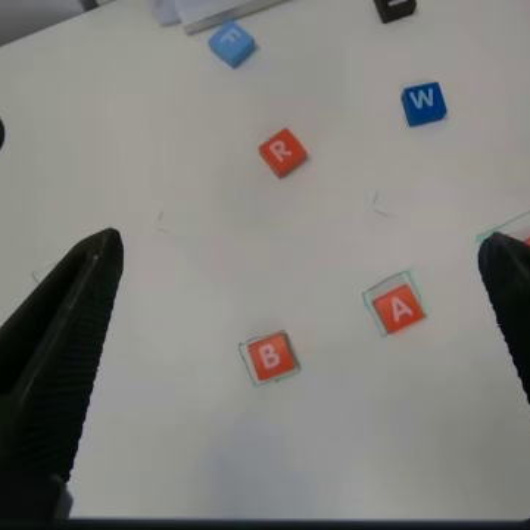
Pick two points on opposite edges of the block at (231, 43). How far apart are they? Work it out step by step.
Physical span ~ 3.4 cm
Edges: (217, 31), (247, 56)
Span in pixels = sqrt((247 - 217)**2 + (56 - 31)**2) = 39 px
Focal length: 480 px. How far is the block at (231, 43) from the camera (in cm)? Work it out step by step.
Depth = focal length * physical span / span in pixels = 480 * 3.4 / 39 = 41.8 cm
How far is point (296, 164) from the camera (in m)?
0.40
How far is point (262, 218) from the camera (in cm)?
40.7
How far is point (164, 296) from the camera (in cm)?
40.0
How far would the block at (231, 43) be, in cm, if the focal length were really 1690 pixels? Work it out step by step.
Depth = focal length * physical span / span in pixels = 1690 * 3.4 / 39 = 147.3 cm
